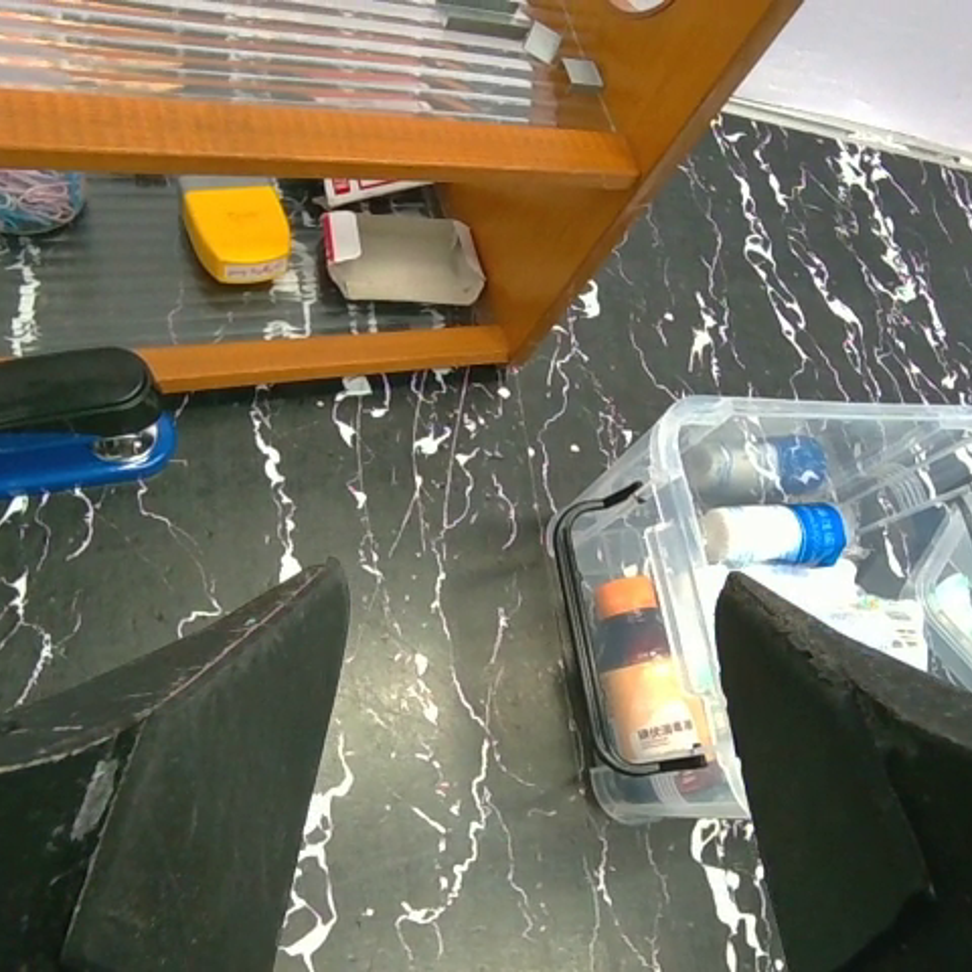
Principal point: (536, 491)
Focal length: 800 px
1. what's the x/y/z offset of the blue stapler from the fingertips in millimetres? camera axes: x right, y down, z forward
(-168, -45, 137)
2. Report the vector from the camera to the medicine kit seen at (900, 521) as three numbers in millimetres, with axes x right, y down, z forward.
(207, 17, 449)
